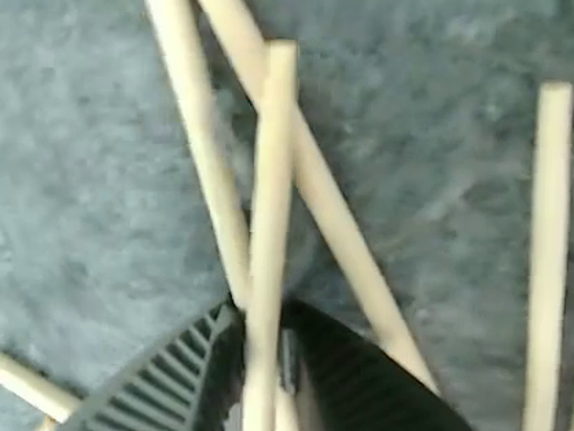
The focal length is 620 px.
Taking depth into account, what's the distance between the spot at pixel [8, 240] and the spot at pixel [125, 48]? Roughly 4.0 cm
Distance of the spot at pixel [232, 74] relative to the spot at pixel [538, 25]? Roughly 4.5 cm
What depth does the camera see the spot at pixel [125, 48] at? Roughly 8.9 cm
Is the spot at pixel [320, 346] more than 20 cm from where the picture was taken? Nope
In this picture, how far from the camera is the spot at pixel [8, 240]? Roughly 10.5 cm
